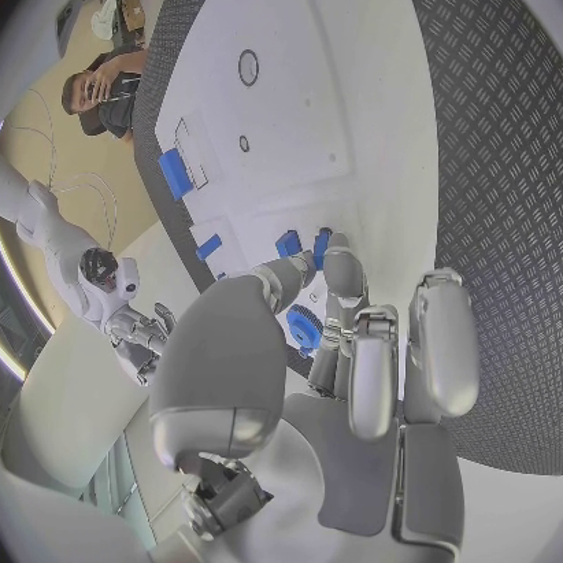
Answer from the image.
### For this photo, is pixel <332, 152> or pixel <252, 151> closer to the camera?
pixel <332, 152>

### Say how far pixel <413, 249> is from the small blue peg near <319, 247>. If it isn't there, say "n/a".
0.064 m

